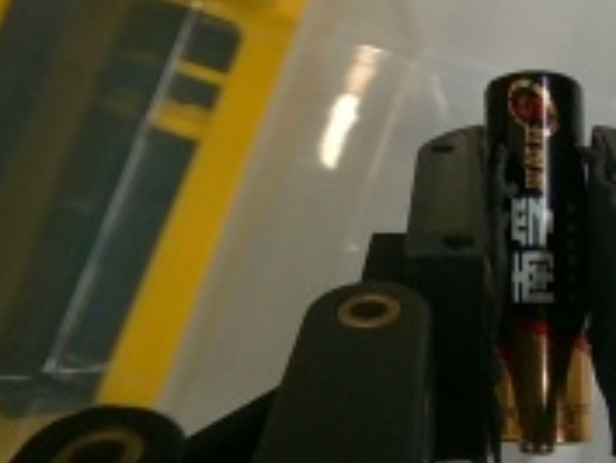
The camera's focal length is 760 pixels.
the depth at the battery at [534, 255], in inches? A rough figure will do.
4 inches.
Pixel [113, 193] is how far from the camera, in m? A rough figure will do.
0.22 metres.
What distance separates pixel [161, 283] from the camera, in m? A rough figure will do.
0.21 metres.
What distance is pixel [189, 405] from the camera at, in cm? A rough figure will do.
23 centimetres.
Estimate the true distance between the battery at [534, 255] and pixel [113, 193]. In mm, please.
148 millimetres.
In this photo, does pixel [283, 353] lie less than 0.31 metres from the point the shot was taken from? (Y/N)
Y.
